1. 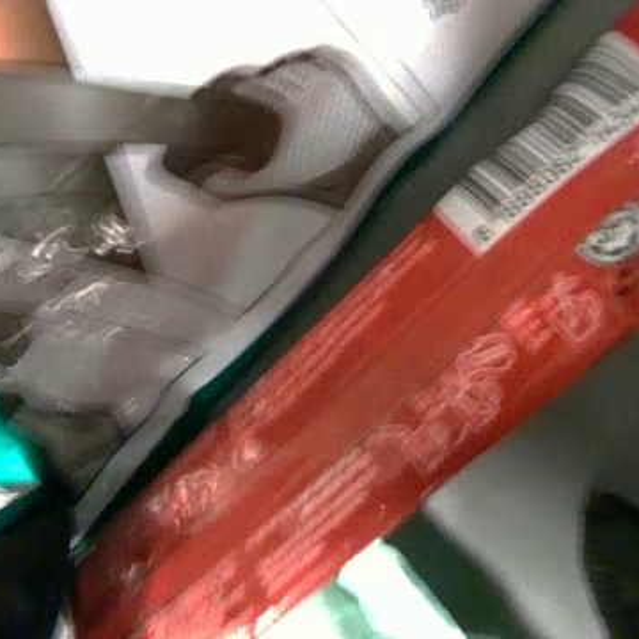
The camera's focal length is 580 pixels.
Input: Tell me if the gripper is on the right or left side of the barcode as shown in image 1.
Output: left
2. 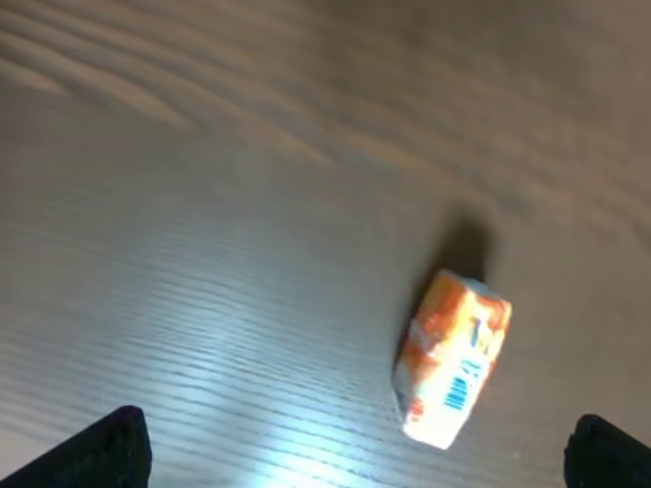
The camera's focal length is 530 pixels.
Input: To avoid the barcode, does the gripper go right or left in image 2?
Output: left
